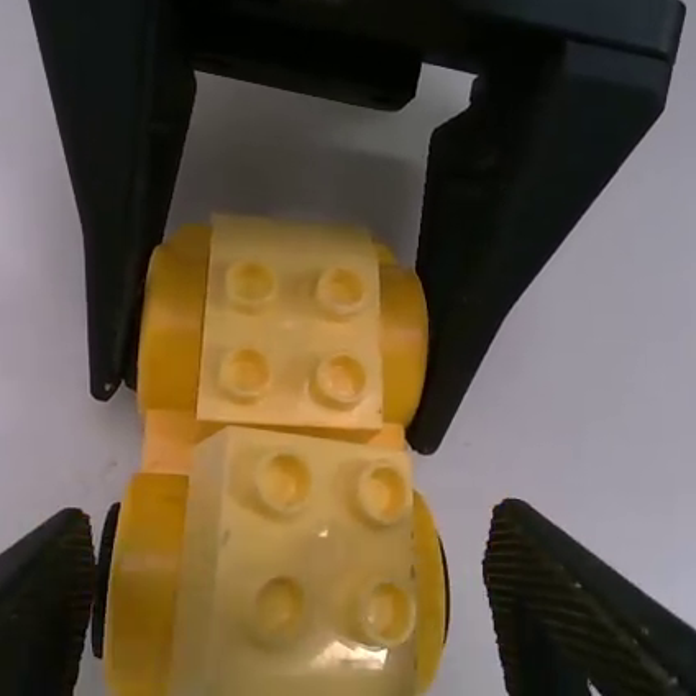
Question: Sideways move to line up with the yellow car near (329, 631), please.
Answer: Right by 0.005 m.

